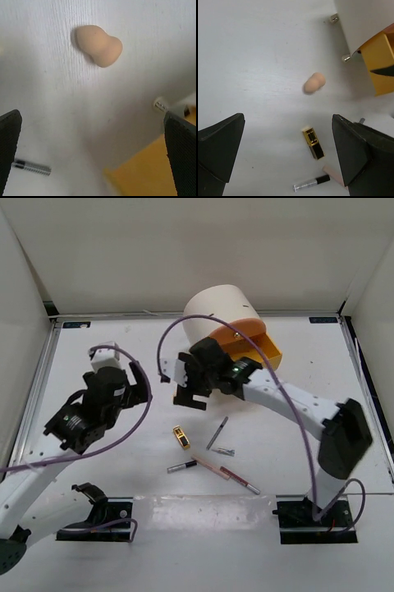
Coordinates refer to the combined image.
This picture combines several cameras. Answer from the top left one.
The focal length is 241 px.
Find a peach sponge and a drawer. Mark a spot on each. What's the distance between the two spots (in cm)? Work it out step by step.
Peach sponge: at (98, 46), depth ≈ 28.6 cm
Drawer: at (169, 183), depth ≈ 18.6 cm
Offset across the image ≈ 13.6 cm
Depth offset = 28.6 − 18.6 = 10.0 cm
Total distance = √(offset across the image² + depth offset²) = √(13.6² + 10.0²) = 16.9 cm
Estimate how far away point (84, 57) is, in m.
0.30
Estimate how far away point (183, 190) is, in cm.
11.3
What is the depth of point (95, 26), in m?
0.29
